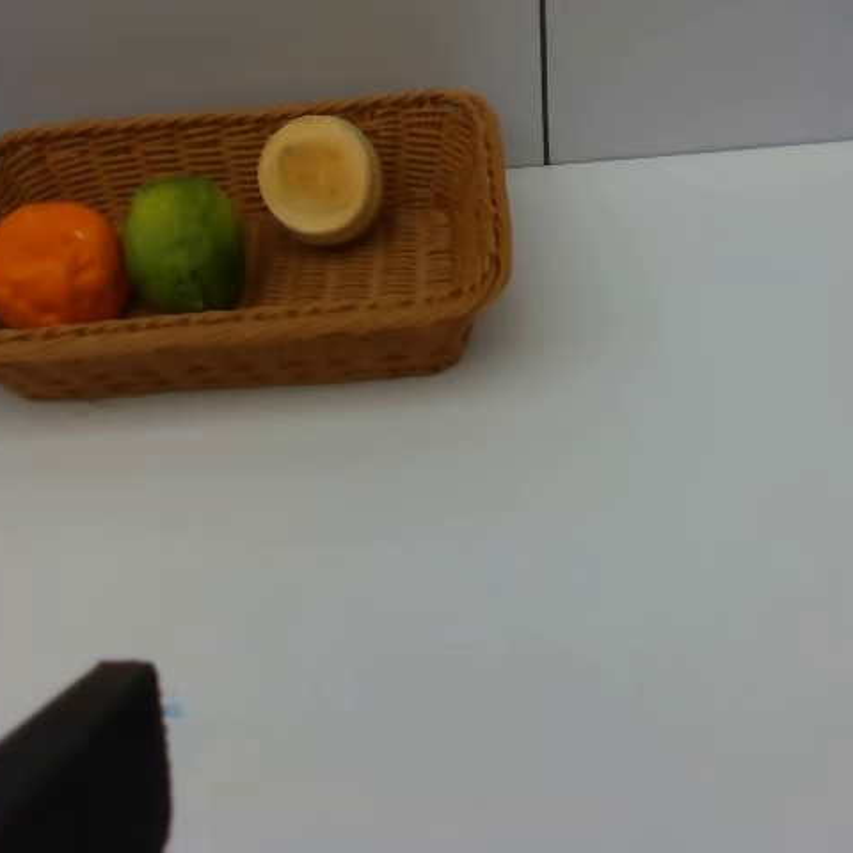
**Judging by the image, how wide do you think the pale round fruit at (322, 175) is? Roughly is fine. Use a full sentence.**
The real-world width of the pale round fruit at (322, 175) is close to 66 millimeters.

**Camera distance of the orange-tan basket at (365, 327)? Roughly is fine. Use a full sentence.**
The orange-tan basket at (365, 327) lies at roughly 484 millimeters from the camera.

